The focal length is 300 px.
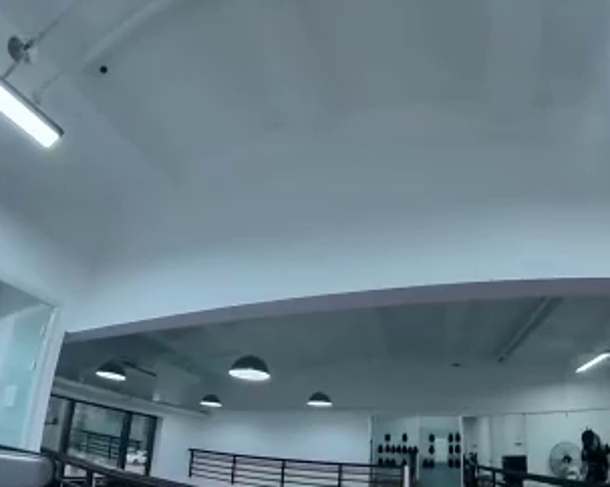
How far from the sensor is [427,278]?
1611 mm

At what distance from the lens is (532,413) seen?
4672mm

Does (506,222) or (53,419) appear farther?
(53,419)

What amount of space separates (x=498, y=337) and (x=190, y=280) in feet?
17.906

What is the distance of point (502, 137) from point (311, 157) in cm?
145.3

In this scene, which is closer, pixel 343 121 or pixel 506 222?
pixel 506 222

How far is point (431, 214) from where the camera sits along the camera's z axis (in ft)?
6.213

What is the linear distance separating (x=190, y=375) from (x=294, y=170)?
5.260 metres

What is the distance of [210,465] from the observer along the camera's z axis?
20.157 feet

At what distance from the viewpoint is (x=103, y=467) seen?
1.542 meters

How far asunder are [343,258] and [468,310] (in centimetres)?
366.0

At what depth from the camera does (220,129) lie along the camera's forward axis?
2.733 meters

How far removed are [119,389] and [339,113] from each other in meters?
5.602

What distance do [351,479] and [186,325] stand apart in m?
5.992

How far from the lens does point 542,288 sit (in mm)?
1464

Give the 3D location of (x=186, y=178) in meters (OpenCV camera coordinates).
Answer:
(-1.172, -0.698, 3.068)

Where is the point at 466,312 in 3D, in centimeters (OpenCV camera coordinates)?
(262.5, 99.2, 456.1)

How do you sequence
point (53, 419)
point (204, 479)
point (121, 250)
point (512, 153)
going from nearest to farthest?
point (512, 153), point (121, 250), point (53, 419), point (204, 479)

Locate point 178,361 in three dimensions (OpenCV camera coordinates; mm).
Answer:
(-2728, 2374, 5792)

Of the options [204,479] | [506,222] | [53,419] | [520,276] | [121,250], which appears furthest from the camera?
[204,479]

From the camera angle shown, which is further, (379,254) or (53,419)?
(53,419)

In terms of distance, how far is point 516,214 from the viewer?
172.3 cm

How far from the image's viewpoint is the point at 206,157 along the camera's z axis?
2935 mm
